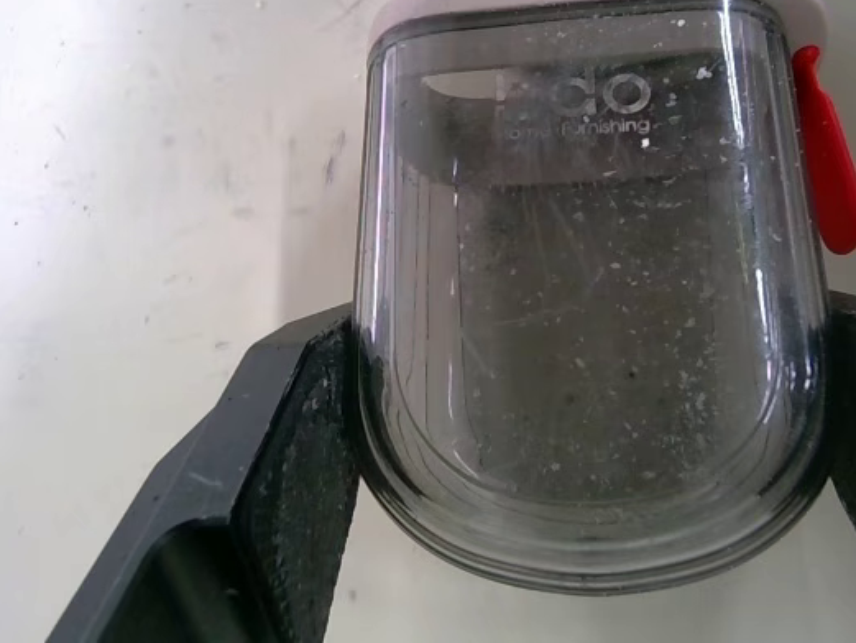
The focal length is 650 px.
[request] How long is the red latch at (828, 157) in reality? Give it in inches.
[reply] around 1.2 in
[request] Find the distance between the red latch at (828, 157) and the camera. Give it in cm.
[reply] I'd say 8.9 cm.
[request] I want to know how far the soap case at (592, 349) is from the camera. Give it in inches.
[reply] It's about 3.2 in away.
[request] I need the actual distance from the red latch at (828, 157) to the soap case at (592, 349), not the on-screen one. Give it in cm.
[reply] ~4.3 cm
